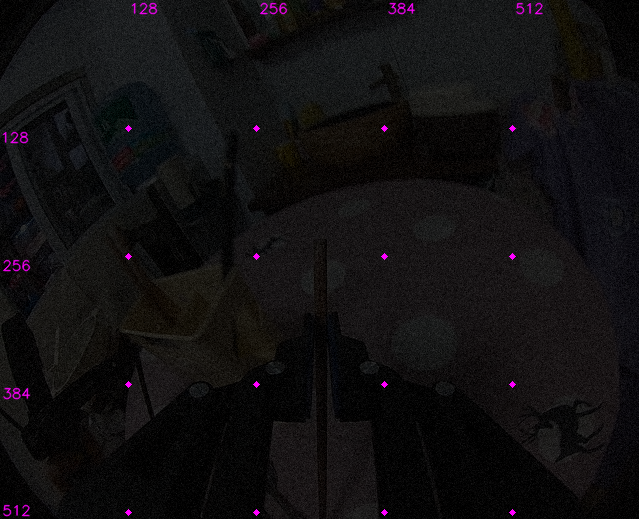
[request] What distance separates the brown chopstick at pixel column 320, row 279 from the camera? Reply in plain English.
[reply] 0.119 meters.
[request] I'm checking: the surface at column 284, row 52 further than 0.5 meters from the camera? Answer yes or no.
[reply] Yes
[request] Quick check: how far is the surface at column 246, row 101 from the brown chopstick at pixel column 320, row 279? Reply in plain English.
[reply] The distance is about 1.009 meters.
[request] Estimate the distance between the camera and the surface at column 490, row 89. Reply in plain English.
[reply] The depth is 0.625 meters.
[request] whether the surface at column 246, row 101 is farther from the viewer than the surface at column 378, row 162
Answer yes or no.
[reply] Yes
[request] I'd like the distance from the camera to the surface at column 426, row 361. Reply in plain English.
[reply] 0.212 meters from the camera.
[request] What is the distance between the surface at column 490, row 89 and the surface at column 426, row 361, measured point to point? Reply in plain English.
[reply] Around 1.056 meters.
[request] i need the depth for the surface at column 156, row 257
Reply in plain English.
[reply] Depth: 0.893 meters.
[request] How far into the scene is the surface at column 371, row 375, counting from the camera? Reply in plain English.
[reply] Around 0.071 meters.
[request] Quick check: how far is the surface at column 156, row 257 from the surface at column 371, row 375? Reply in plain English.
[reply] That's roughly 1.097 meters.
